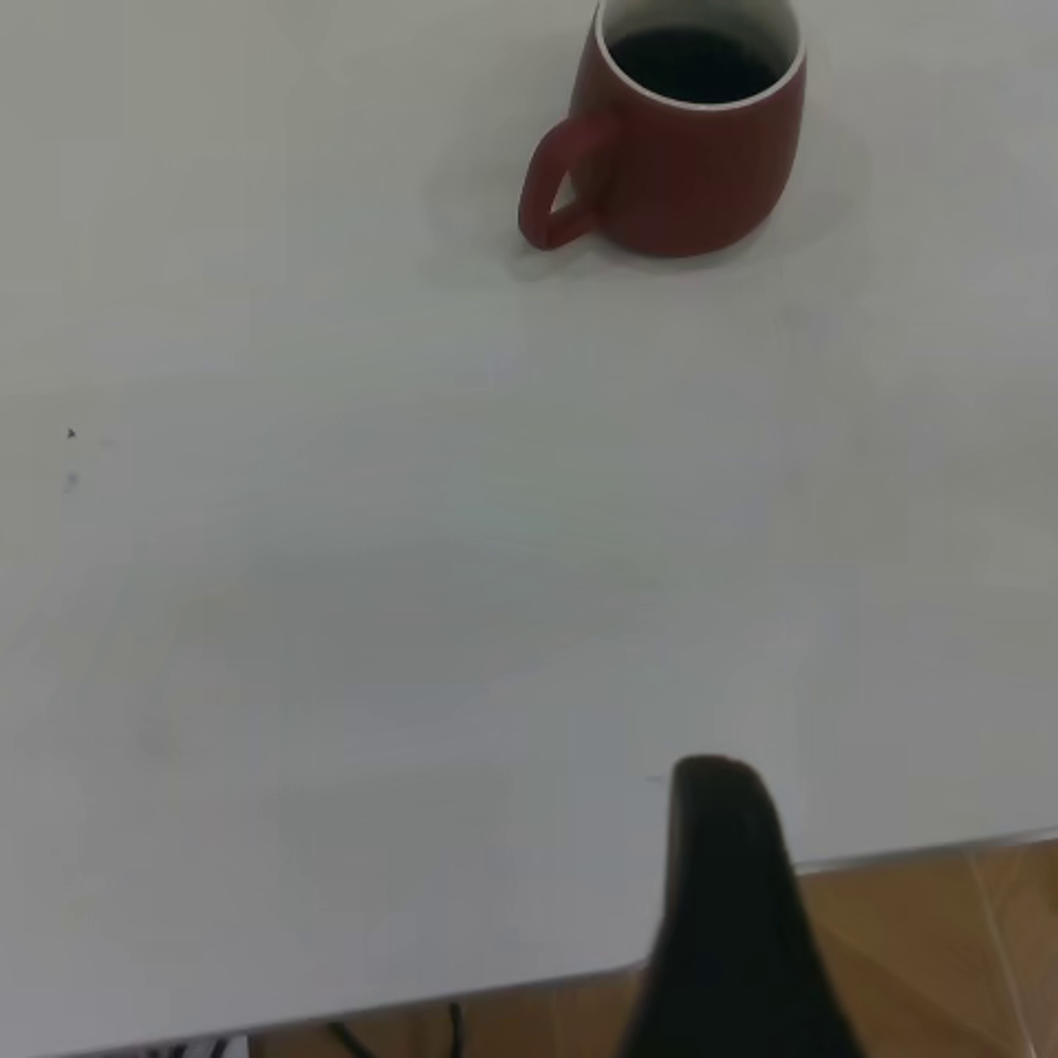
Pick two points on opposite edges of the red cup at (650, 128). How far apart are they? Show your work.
Actual size ≈ 9.9 cm
Endpoints: (552, 128), (799, 128)
Apparent size = 799 − 552 = 247 px
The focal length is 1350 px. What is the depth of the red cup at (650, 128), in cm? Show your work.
Depth = focal length × actual size / apparent size = 1350 × 9.9 / 247 = 54.1 cm
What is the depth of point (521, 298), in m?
0.571
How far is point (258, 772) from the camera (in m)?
0.484
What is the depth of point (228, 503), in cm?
53.0
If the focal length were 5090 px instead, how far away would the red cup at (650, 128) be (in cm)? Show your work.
Depth = focal length × actual size / apparent size = 5090 × 9.9 / 247 = 204.0 cm
